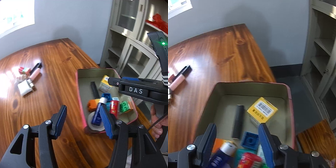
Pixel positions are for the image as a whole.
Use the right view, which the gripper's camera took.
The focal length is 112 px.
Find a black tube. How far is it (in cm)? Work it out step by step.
Pixel: (238, 121)
Edges: (236, 138), (241, 104)
Apparent span = √((241 - 236)² + (138 - 104)²) = 34 px
Actual span ≈ 7.9 cm
Depth = focal length · actual span / apparent span = 112 · 7.9 / 34 = 26.0 cm
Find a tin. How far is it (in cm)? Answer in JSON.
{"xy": [291, 104], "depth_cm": 20.1}
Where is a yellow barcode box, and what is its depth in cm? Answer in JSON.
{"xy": [262, 112], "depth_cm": 20.7}
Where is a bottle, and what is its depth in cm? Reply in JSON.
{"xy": [217, 162], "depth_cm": 16.9}
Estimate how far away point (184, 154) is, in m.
0.07
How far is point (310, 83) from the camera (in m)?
1.10
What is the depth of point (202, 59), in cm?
46.0
